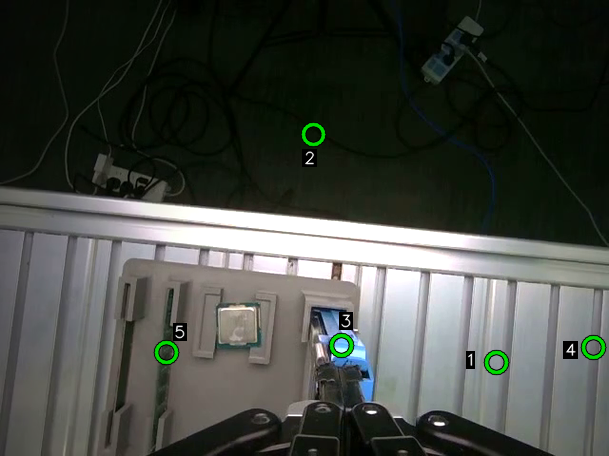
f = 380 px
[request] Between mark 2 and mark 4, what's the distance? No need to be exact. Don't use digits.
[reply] thirty-seven inches
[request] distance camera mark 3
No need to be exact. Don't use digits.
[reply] seven inches
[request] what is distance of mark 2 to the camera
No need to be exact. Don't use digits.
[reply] forty-five inches
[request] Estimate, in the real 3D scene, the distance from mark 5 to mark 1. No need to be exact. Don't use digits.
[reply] eleven inches
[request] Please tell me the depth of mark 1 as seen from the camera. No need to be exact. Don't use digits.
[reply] thirteen inches
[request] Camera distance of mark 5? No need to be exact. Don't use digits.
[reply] twelve inches
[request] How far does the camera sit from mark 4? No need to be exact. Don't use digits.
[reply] thirteen inches
